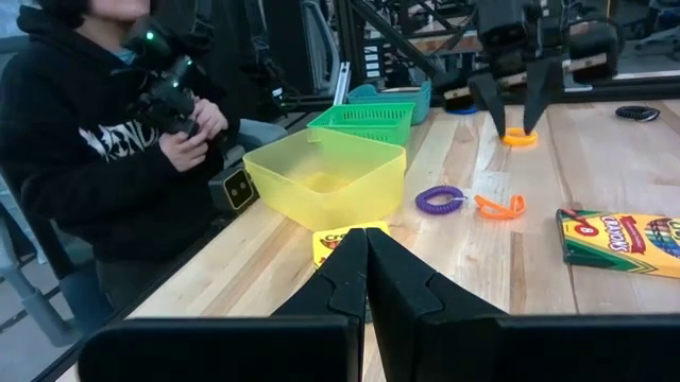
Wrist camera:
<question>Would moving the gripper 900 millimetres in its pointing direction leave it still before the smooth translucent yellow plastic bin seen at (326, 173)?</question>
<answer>No.</answer>
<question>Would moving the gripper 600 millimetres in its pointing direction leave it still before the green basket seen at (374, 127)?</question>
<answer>No.</answer>
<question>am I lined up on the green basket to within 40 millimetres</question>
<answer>No.</answer>
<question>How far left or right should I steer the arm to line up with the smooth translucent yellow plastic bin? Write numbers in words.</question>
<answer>Left by twenty-eight millimetres.</answer>
